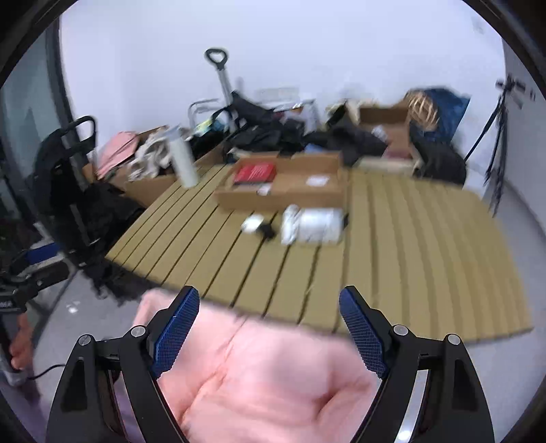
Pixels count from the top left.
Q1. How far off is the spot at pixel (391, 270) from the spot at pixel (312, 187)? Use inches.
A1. That's roughly 12.5 inches.

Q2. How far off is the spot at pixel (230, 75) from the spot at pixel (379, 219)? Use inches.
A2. That's roughly 44.3 inches.

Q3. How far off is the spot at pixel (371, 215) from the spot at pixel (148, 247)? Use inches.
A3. That's roughly 22.6 inches.

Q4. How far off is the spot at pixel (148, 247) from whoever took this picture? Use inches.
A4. I'd estimate 19.4 inches.

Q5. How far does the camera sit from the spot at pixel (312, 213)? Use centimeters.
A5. It's roughly 39.0 centimeters from the lens.

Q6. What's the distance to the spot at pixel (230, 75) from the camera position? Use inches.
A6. It's 37.8 inches away.

